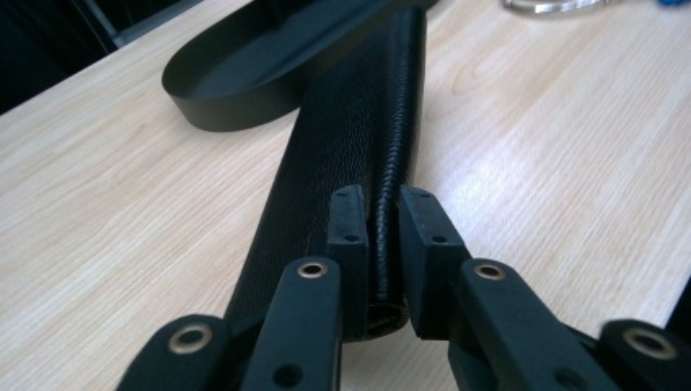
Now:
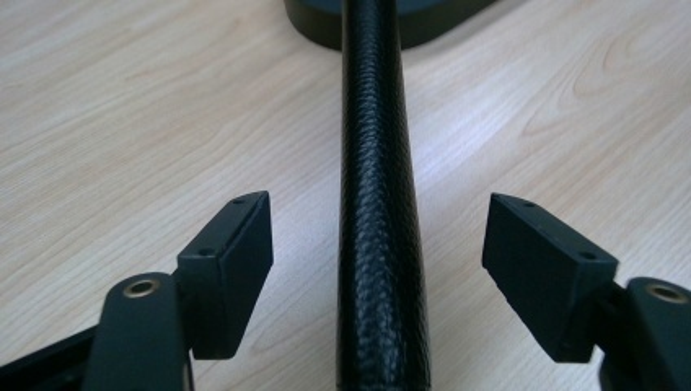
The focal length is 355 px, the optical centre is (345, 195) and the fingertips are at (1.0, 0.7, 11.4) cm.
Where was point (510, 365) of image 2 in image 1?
out of view
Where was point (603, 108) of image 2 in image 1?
[454, 125]
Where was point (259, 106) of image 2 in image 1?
[146, 194]
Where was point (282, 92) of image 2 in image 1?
[168, 176]
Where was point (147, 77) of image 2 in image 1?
[55, 189]
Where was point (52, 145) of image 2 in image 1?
out of view
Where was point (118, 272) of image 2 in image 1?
out of view
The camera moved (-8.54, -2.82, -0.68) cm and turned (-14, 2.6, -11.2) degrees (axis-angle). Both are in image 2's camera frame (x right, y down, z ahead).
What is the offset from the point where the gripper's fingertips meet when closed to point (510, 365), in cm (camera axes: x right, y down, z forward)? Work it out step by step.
Match in image 1: out of view, so can't triangulate
Depth by eye ≈ 15.1 cm
Right of the camera = (x − centre x) × depth ÷ focal length = (510 − 345) × 15.1 ÷ 355 = 7.0 cm
Down from the camera = (y − centre y) × depth ÷ focal length = (365 − 195) × 15.1 ÷ 355 = 7.2 cm
Offset = (right, down, depth) − fingertips = (7.0, 7.2, 15.1) − (1.0, 0.7, 11.4) = (6.0, 6.5, 3.7) cm
Is that point where the fingertips would close? no
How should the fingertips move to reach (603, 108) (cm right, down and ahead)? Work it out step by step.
Match in image 1: (454, 125)
Lens distortion: small
Without the rotation = (454, 125) rotated by (14, -2.6, 11.2) degrees = (465, 54)
Shift in x = 465 − 603 = -138 px
Pixels from centre = 465 − 345 = 120 px
Depth = (focal length × move right − pixels from centre × move ahead) ÷ shift = (355 × (-8.54) − 120 × (-0.68)) ÷ (-138) = (-3031.7 − (-81.6)) ÷ (-138) = -2950.1 ÷ (-138) = 21.4 cm
Right of the camera ≈ 15.7 cm
Down from the camera ≈ -5.3 cm
Offset = (right, down, depth) − fingertips = (15.7, -5.3, 21.4) − (1.0, 0.7, 11.4) = (14.7, -6.0, 10.0) cm
Is that point where the fingertips would close? no
